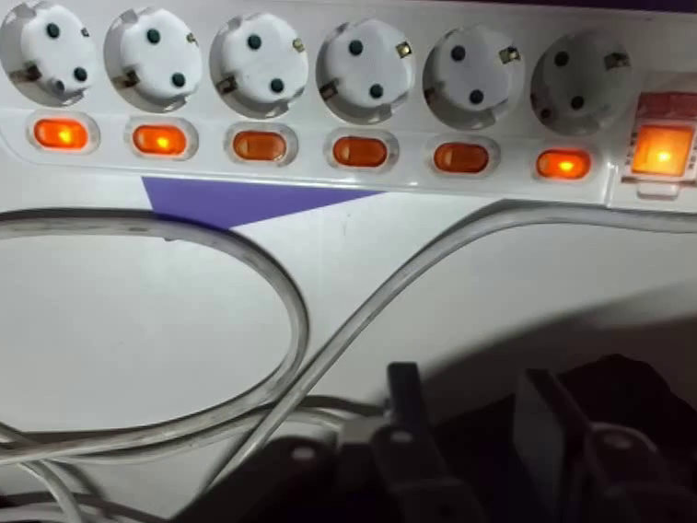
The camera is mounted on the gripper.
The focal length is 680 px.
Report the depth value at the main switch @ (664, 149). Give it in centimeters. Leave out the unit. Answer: 27.3
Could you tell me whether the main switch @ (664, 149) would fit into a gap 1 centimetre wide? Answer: no
